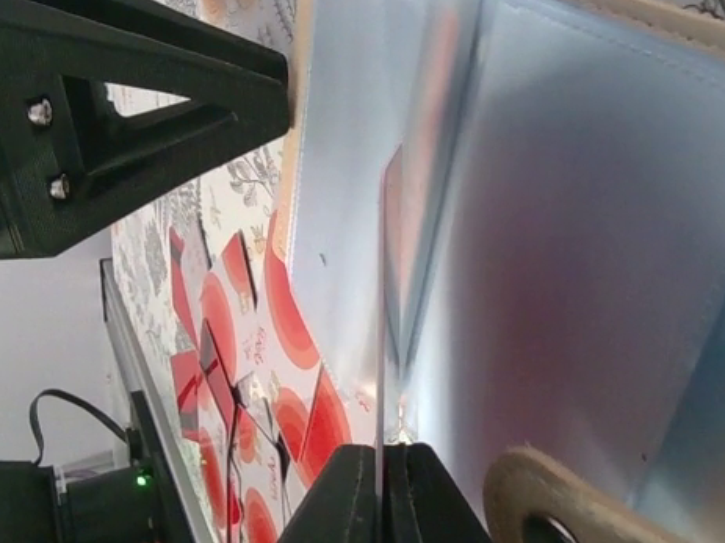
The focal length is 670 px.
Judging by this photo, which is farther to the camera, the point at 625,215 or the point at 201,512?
the point at 201,512

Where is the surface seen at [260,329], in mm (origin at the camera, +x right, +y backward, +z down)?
(-38, -259, 22)

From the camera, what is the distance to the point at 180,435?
1.498ft

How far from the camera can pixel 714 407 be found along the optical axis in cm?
8.1

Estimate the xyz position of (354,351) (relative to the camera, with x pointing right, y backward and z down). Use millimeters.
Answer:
(-2, -160, 19)

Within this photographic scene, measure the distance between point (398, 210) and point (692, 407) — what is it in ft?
0.225

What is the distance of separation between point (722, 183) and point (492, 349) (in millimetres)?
53

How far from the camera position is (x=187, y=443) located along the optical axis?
0.444m

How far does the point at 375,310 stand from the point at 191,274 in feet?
0.728

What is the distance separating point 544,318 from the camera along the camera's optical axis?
10.5 centimetres

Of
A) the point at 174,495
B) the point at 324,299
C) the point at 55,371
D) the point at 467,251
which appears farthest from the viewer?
the point at 55,371

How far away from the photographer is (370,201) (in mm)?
144

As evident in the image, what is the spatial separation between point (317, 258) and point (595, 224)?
89 mm

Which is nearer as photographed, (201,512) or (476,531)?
(476,531)

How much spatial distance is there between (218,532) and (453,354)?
300 millimetres

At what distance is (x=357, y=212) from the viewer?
0.490ft

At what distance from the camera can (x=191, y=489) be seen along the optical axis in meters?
0.456

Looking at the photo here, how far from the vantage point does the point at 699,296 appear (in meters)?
0.080

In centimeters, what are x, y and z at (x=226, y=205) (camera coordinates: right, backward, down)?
(-5.8, -28.9, -2.8)

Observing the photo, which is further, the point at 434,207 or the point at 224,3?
the point at 224,3

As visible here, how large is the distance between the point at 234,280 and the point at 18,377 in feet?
1.924

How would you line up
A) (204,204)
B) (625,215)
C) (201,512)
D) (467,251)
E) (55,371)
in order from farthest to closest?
(55,371)
(201,512)
(204,204)
(467,251)
(625,215)

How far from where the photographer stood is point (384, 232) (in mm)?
138
